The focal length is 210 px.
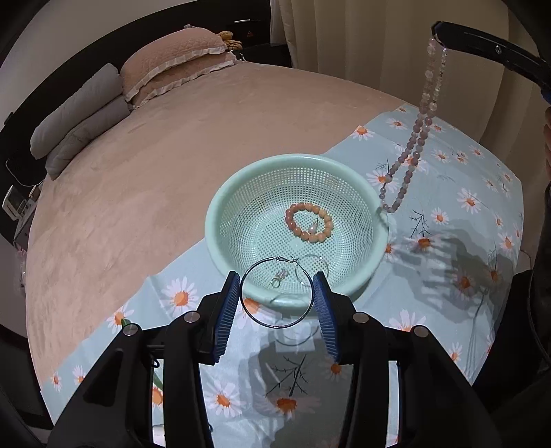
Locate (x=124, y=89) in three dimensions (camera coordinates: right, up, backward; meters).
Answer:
(-0.817, 0.732, -0.756)

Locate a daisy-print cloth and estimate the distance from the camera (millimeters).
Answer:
[448,241], 267 millimeters

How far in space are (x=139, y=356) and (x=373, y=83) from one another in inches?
58.68

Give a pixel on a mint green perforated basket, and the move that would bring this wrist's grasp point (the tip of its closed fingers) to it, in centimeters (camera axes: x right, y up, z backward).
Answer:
(220, 221), offset (-6.5, 3.9, -11.9)

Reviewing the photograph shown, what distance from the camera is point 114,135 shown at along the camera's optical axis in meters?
0.672

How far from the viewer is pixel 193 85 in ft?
2.790

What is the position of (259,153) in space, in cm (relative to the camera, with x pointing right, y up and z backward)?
(-3.2, 14.6, -42.0)

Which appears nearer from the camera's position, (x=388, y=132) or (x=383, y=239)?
(x=383, y=239)

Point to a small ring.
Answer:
[277,281]

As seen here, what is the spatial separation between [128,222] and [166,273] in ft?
0.551

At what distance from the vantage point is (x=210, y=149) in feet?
1.483

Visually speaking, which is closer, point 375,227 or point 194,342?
point 194,342

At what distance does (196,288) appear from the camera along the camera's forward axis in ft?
0.873

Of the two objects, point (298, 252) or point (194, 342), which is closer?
point (194, 342)

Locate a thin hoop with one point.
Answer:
(312, 271)

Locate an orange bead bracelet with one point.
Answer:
[309, 222]

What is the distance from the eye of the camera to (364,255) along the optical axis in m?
0.227

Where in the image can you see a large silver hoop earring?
(277,324)

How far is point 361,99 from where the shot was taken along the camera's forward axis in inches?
22.21

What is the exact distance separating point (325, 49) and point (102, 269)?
162.6 cm

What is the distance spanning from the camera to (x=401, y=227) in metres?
0.294

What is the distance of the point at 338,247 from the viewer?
0.289 m

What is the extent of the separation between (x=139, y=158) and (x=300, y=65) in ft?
4.609
